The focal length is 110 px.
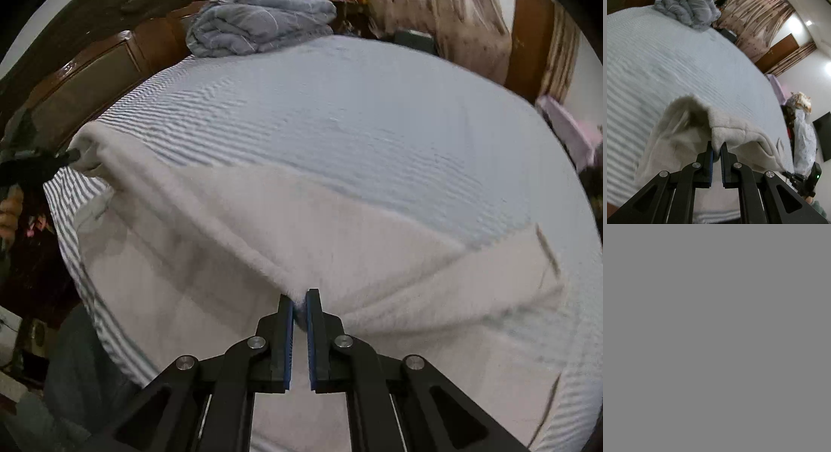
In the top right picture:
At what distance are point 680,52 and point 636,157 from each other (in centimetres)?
38.0

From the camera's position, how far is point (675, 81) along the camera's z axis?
0.270m

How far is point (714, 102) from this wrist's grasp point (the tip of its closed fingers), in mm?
228

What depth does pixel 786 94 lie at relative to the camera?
2624 millimetres

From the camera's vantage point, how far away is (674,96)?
248 millimetres

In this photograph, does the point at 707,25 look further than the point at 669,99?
Yes

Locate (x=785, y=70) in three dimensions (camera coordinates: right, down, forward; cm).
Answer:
(244.2, -152.0, 308.8)

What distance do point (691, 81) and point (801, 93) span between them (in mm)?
2698

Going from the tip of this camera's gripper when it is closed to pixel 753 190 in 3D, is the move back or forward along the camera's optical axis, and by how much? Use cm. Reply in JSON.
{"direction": "back", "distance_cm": 8.2}

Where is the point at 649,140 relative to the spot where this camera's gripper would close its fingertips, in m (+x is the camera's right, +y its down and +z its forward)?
(-0.120, 0.010, 0.026)

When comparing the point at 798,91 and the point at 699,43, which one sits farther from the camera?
the point at 798,91

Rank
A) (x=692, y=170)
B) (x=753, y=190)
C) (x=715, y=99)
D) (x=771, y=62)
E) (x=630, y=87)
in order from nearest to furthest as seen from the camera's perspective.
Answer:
1. (x=753, y=190)
2. (x=692, y=170)
3. (x=630, y=87)
4. (x=715, y=99)
5. (x=771, y=62)

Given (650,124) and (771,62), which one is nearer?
(650,124)

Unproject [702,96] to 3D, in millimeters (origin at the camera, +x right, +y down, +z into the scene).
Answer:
(-51, -48, 319)

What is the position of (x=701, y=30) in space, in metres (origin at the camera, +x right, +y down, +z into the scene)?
(-0.135, -0.675, 0.676)

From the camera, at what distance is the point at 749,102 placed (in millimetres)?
558

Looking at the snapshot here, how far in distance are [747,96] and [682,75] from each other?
1.240ft

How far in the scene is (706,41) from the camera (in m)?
0.584

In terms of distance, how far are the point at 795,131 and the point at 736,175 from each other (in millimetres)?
2099

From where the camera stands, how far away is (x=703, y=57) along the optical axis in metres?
0.448

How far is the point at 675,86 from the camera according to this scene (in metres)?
0.264

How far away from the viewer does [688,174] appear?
2.45 inches

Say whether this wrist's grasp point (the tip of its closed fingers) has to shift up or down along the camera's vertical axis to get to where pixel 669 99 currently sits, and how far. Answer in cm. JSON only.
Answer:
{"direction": "up", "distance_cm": 7.1}

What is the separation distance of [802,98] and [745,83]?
204.4 cm

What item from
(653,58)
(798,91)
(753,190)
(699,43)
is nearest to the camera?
(753,190)

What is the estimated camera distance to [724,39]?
1036 millimetres

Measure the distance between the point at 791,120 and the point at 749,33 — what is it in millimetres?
2684
